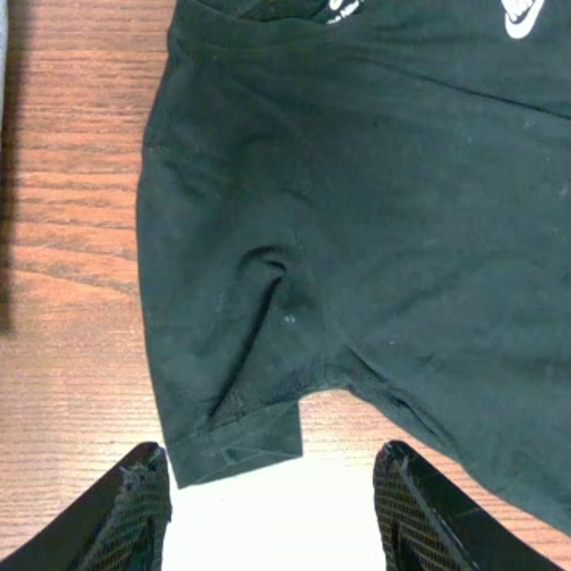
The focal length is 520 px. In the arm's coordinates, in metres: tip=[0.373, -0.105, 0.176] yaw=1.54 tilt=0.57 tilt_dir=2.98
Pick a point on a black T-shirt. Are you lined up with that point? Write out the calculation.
Black T-shirt: pixel (457, 184)
Spot straight below the gripper: (242, 385)
Gap right in the image ≈ 0.119 m
Gap up in the image ≈ 0.114 m
Image right, in the arm's axes = (cos(yaw), sin(yaw)) = (cos(1.54), sin(1.54)) = (0.031, 1.000)
Image up, in the arm's axes = (-sin(yaw), cos(yaw)) = (-1.000, 0.031)
Move = gap right × image right + gap up × image up = 0.119 × (0.031, 1.000) + 0.114 × (-1.000, 0.031) = (-0.110, 0.123) m
Goal = tip + move = (0.373, -0.105) + (-0.110, 0.123) = (0.263, 0.018) m
Distance to move = √((-0.110)² + 0.123²) = 0.165 m
Lined up (within 0.02 m)? 0.165 ≥ 0.02, so no
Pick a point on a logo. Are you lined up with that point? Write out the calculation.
Logo: pixel (517, 22)
Spot straight below the gripper: (242, 385)
Gap right in the image ≈ 0.158 m
Gap up in the image ≈ 0.212 m
Image right, in the arm's axes = (cos(yaw), sin(yaw)) = (cos(1.54), sin(1.54)) = (0.031, 1.000)
Image up, in the arm's axes = (-sin(yaw), cos(yaw)) = (-1.000, 0.031)
Move = gap right × image right + gap up × image up = 0.158 × (0.031, 1.000) + 0.212 × (-1.000, 0.031) = (-0.207, 0.165) m
Goal = tip + move = (0.373, -0.105) + (-0.207, 0.165) = (0.166, 0.060) m
Distance to move = √((-0.207)² + 0.165²) = 0.265 m
Lined up (within 0.02 m)? 0.265 ≥ 0.02, so no
